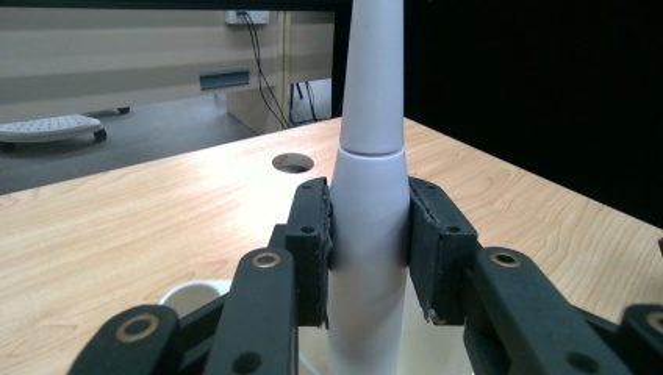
Q1. what's the real distance the spot at (160,194) to the spot at (133,146)
A1. 1500 millimeters

Q2. How far is the spot at (521,183) away from the spot at (462,296)?
A2. 395 millimeters

Q3. Tell me how far into the scene the spot at (437,141) sits, measured from the camera.
A3. 499 millimeters

Q4. How far are the spot at (437,141) and the spot at (265,217) from each other?
A4. 301 millimeters

